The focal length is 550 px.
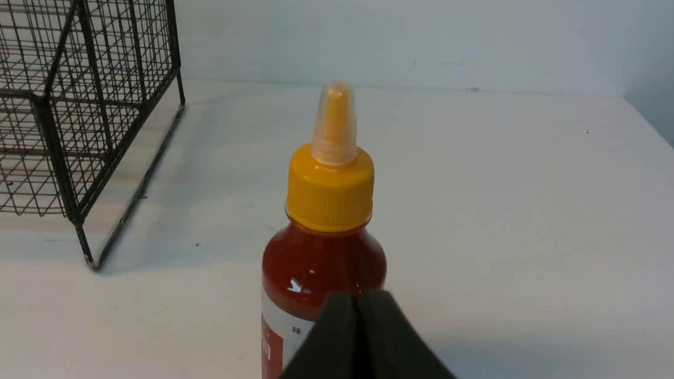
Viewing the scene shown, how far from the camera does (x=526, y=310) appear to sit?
33.3cm

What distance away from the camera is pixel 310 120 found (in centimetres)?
51.1

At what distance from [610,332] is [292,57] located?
37.3 centimetres

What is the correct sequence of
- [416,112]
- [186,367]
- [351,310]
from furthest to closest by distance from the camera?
1. [416,112]
2. [186,367]
3. [351,310]

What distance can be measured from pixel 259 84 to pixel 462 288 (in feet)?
1.046

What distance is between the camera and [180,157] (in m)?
0.448

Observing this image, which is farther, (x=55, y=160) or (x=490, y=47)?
(x=490, y=47)

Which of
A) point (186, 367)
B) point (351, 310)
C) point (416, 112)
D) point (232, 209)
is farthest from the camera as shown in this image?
point (416, 112)

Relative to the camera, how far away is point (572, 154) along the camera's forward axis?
48.8cm

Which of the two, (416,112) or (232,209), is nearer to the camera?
(232,209)

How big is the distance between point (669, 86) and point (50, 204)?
580 millimetres

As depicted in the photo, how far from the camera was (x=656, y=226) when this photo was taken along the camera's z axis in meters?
0.413

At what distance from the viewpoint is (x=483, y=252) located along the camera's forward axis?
0.373 m

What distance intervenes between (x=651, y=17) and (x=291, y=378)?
568 millimetres

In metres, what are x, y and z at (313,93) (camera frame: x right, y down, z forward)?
(-0.024, -0.097, 0.555)

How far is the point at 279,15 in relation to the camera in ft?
1.723

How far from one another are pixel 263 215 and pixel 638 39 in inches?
16.02

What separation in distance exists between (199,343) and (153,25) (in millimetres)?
290

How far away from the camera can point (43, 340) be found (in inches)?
11.43

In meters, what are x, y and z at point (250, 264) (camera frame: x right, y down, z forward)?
(-0.055, 0.047, 0.349)

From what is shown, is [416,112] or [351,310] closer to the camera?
[351,310]

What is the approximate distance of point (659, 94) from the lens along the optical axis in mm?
575

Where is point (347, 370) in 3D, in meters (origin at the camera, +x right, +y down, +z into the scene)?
(0.002, 0.028, 0.086)
